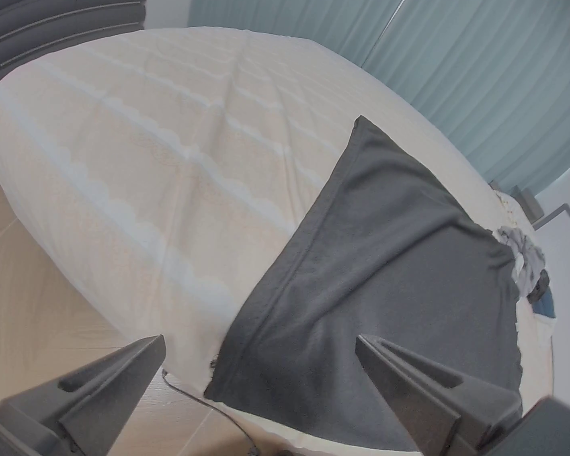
what is distance of the spot at pixel (335, 359) to the camera
Give it in cm.

The spot at pixel (335, 359) sits about 11.8 centimeters away.

If I'm looking through this camera, how far away is the spot at pixel (419, 224)? Give it in cm.

Roughly 24.7 centimeters from the viewpoint.

the spot at pixel (374, 356) or the spot at pixel (341, 200) nearer to camera

the spot at pixel (374, 356)

